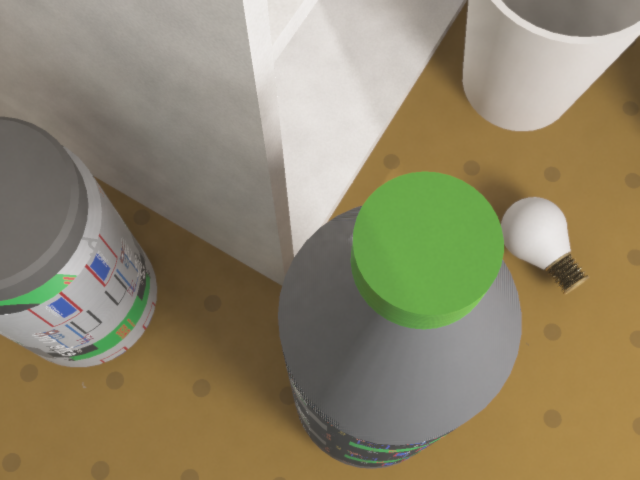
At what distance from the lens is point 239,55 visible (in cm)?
18.9

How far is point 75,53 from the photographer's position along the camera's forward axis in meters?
0.252

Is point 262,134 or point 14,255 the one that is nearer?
point 262,134

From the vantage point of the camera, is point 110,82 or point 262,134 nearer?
point 262,134

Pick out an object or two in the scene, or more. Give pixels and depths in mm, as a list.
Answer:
- bottle [411, 282]: 162 mm

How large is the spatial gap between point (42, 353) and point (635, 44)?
317 mm

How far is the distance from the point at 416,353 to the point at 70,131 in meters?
0.211

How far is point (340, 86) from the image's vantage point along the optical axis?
40.0 cm

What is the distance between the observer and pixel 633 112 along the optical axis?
1.327 feet

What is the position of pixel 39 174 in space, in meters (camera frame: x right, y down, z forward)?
(-0.088, -0.021, 0.260)

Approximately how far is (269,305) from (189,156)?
11.2 cm

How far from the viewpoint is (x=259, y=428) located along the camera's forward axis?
1.172 feet

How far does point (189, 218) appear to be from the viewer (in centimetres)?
36.2

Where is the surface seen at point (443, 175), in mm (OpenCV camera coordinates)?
(25, -13, 169)

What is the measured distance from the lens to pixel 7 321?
0.275m

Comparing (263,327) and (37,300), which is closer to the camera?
(37,300)

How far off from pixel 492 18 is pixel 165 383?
205 mm

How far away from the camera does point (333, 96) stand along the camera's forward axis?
15.69 inches
